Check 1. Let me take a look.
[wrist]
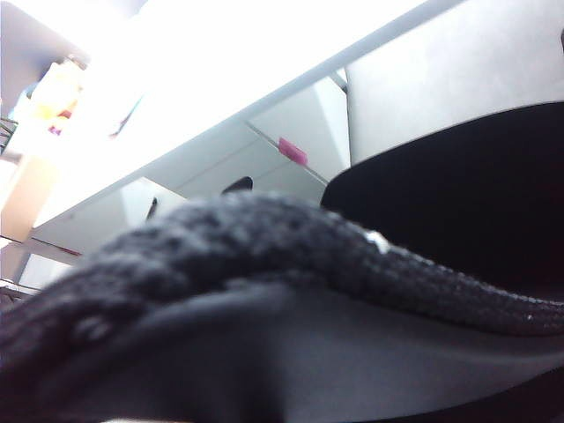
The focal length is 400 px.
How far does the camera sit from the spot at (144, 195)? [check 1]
Approx. 2.31 m
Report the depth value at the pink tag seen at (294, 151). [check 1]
Approx. 1.22 m
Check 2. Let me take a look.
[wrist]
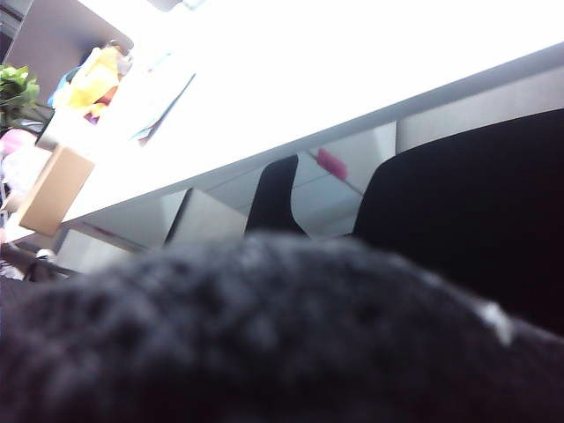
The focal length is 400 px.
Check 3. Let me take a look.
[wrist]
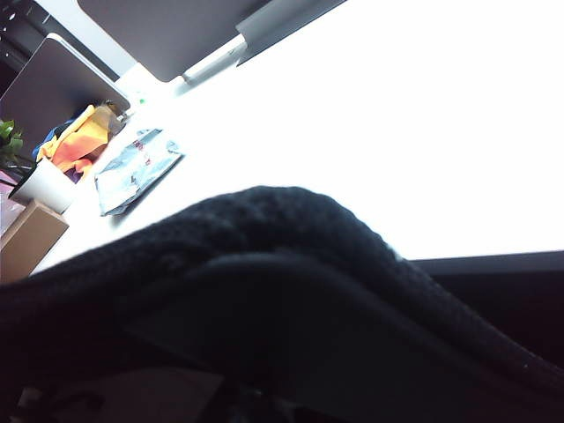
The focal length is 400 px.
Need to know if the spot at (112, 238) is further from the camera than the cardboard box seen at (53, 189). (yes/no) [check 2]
Yes
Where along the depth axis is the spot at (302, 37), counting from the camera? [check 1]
Approx. 0.54 m
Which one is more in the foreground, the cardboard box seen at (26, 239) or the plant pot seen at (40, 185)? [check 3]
The cardboard box
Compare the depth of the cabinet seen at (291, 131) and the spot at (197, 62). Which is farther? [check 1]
The cabinet seen at (291, 131)
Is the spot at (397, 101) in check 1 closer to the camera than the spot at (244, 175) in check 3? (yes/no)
No
